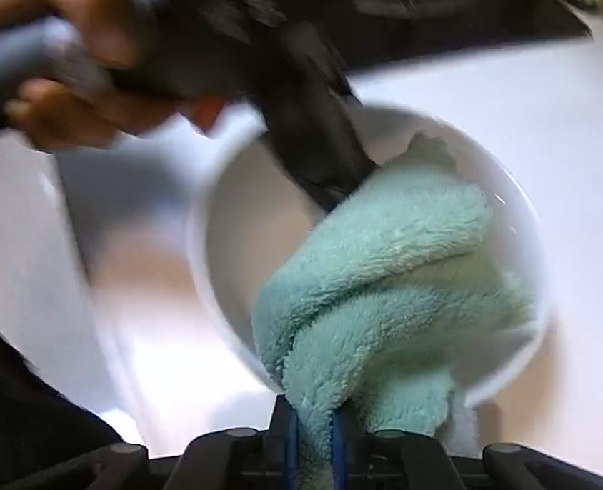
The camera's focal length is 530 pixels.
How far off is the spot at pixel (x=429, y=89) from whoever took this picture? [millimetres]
Looks like 380 millimetres.
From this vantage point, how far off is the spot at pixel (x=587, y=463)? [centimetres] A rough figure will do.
About 25 centimetres.
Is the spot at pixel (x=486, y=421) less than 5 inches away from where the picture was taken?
No
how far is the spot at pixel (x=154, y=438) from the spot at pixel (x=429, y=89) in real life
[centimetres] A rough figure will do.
Best guess: 30 centimetres.
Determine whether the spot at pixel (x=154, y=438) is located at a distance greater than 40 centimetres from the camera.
No
